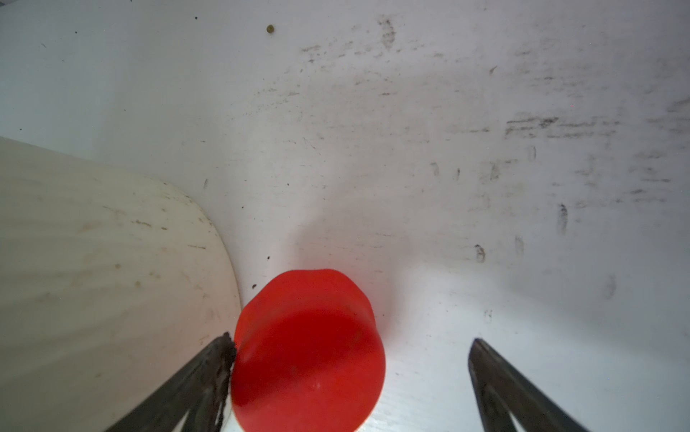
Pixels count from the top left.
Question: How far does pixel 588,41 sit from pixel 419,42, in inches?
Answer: Looks like 3.1 in.

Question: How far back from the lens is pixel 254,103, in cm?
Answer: It's about 17.0 cm away.

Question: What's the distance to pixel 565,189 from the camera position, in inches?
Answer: It's about 4.5 in away.

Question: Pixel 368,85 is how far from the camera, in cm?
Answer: Looks like 14.7 cm.

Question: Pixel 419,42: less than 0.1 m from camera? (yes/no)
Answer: no

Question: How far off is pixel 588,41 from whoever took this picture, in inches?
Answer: That's 4.6 in.

